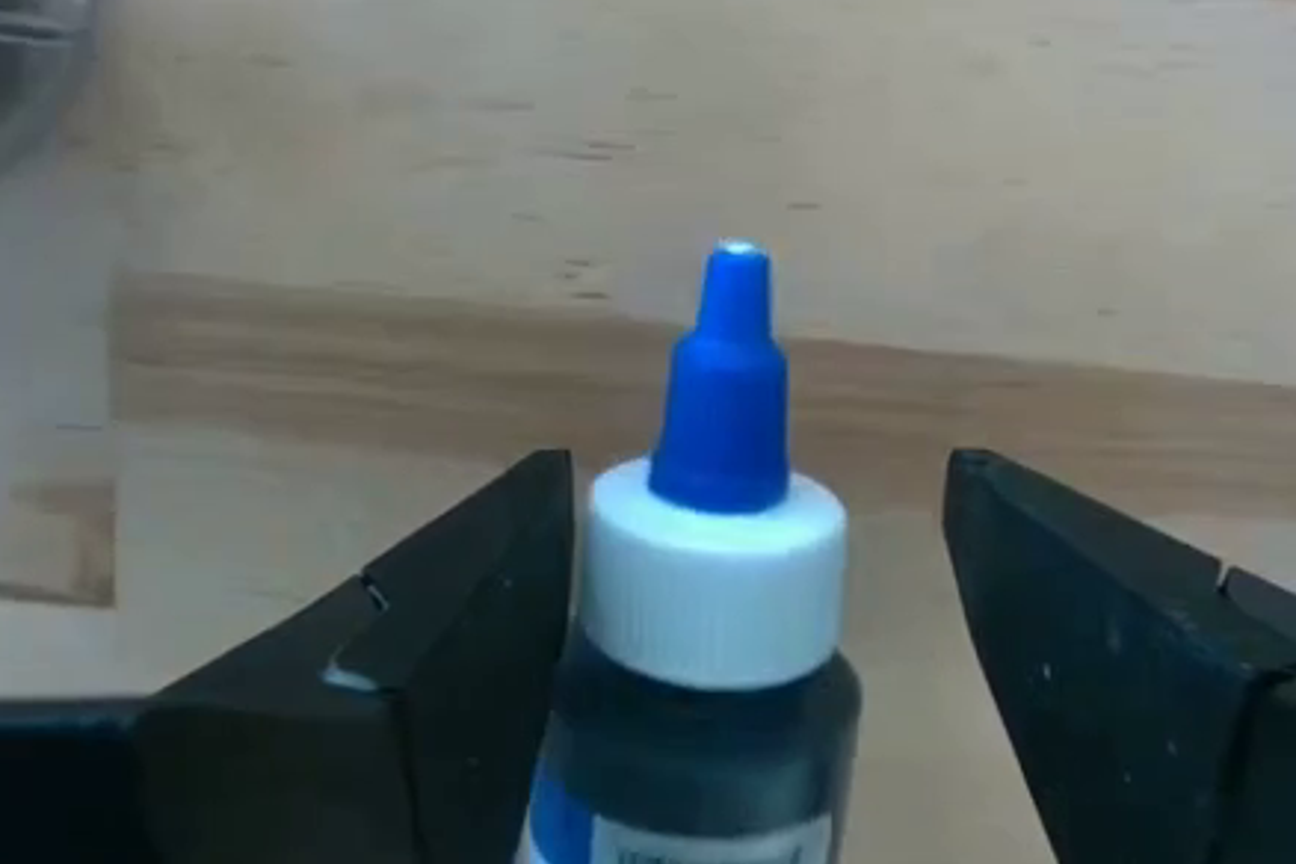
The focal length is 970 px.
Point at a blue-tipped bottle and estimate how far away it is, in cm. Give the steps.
Position in the image: (720, 477)
Opposite edges: (587, 549), (841, 587)
Span in the image = sqrt((841 - 587)^2 + (587 - 549)^2) = 257 px
Real span: about 2.5 cm
Depth = focal length * real span / span in the image = 970 * 2.5 / 257 = 9.4 cm
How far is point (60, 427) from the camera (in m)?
0.12
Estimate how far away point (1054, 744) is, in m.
0.08
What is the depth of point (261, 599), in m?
0.12
